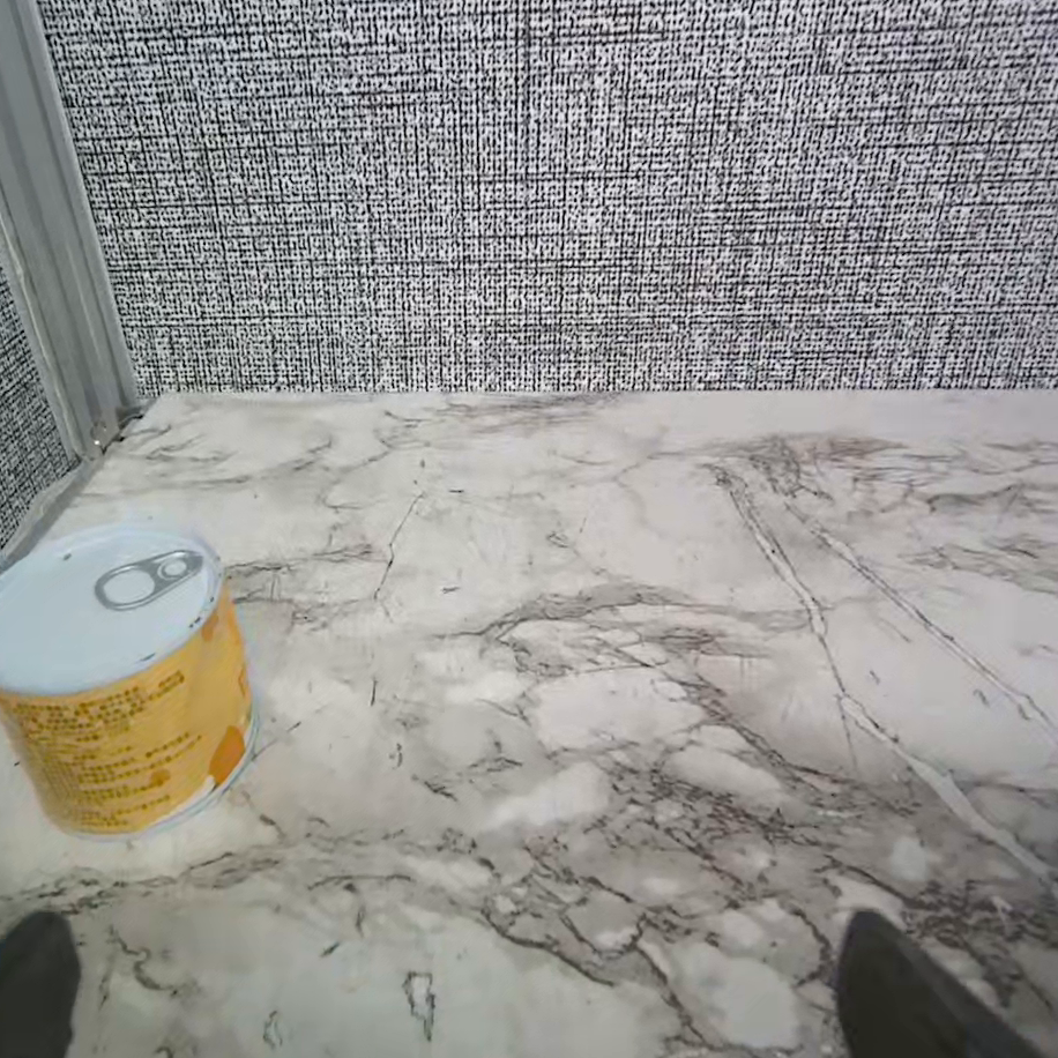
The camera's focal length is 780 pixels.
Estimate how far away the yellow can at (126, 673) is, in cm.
23.9
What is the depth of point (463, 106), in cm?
43.3
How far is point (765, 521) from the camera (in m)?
0.358
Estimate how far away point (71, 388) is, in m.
0.492
